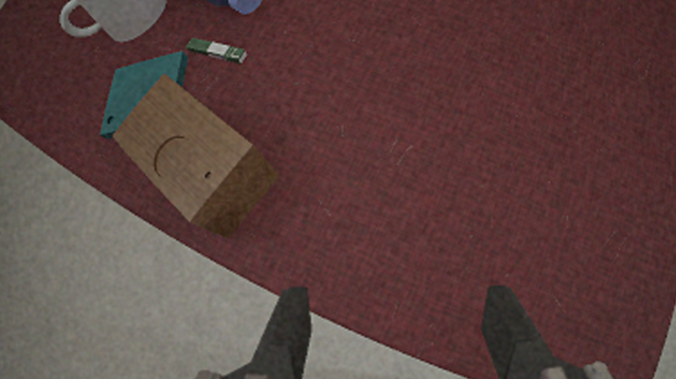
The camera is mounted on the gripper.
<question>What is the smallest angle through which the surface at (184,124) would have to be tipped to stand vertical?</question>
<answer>~90 degrees</answer>
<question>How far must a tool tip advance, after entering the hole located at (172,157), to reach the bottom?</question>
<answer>~0.003 metres</answer>
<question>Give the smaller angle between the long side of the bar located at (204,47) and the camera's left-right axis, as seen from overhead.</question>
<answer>~24 degrees</answer>
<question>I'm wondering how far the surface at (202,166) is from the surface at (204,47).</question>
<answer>~0.153 metres</answer>
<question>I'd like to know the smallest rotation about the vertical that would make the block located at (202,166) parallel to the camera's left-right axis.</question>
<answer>~40 degrees</answer>
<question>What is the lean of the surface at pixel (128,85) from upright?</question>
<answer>~90 degrees</answer>
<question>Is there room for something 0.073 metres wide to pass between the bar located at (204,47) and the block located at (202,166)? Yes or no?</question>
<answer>No</answer>
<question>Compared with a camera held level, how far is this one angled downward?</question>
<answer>~71 degrees</answer>
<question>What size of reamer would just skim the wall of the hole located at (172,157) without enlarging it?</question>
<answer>~0.030 metres</answer>
